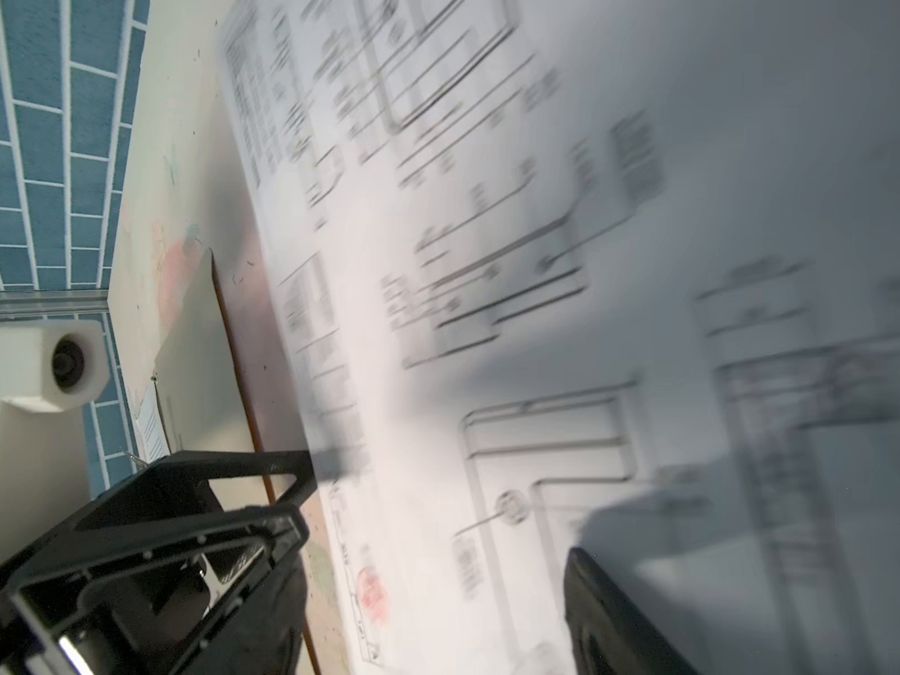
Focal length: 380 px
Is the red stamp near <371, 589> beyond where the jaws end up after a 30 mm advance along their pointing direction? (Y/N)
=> Y
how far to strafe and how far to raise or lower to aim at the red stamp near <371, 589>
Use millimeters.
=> Left 24 mm, down 79 mm
